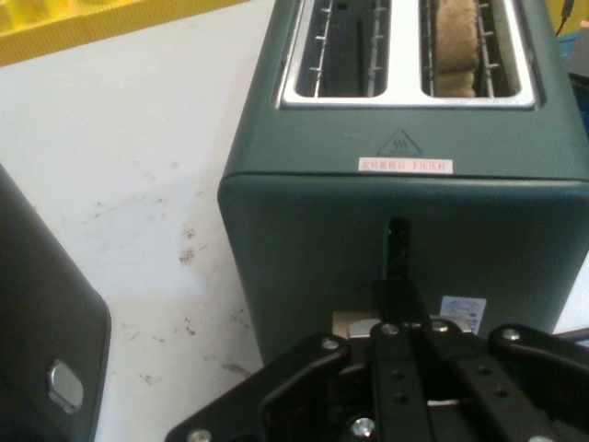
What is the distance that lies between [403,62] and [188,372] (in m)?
0.204

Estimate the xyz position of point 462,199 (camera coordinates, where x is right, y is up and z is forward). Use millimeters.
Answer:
(52, 7, 175)

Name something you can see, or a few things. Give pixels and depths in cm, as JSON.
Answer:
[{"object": "toast", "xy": [453, 47], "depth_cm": 21.6}, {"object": "toaster", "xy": [313, 239], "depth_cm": 19.7}]

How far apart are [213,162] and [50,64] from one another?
0.234 metres

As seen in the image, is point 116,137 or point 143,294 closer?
point 143,294

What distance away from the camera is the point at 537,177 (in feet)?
0.567

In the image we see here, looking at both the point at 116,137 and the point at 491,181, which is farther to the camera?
the point at 116,137

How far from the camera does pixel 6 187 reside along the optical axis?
0.832ft

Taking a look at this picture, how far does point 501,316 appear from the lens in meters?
0.219

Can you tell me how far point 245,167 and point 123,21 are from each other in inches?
29.08

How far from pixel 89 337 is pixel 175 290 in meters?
0.063

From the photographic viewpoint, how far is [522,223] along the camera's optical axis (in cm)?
17.8

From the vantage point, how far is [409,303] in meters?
0.164

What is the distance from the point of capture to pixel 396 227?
0.614ft

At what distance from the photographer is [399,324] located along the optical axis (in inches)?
5.73

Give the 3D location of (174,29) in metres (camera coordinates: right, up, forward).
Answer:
(-0.123, 0.194, 0.570)

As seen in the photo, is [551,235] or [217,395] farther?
[217,395]

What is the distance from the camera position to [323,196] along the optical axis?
0.182m
